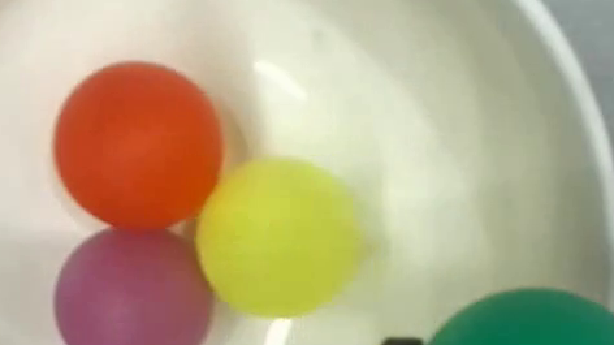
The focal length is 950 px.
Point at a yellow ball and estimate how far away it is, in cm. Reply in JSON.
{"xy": [276, 240], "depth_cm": 21.4}
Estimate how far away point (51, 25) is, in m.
0.222
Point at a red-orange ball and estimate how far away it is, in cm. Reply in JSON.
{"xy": [138, 129], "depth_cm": 20.5}
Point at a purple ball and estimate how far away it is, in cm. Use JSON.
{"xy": [132, 292], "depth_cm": 22.8}
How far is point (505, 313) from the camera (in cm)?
16.3
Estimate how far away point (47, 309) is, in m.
0.253
